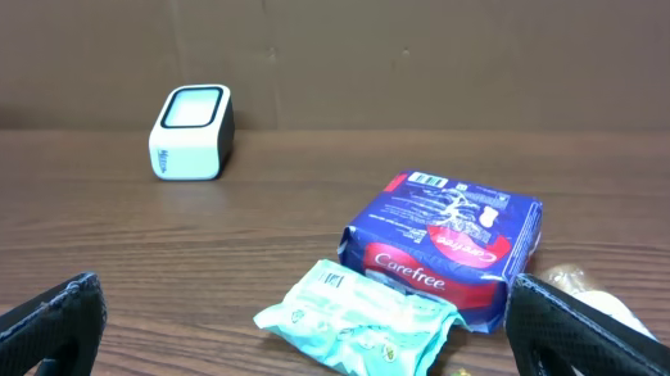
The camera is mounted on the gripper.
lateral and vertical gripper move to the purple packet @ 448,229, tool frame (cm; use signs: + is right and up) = +10.8, -11.7
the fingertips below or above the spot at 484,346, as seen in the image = above
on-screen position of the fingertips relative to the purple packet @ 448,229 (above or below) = below
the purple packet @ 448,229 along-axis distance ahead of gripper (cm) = 18.6
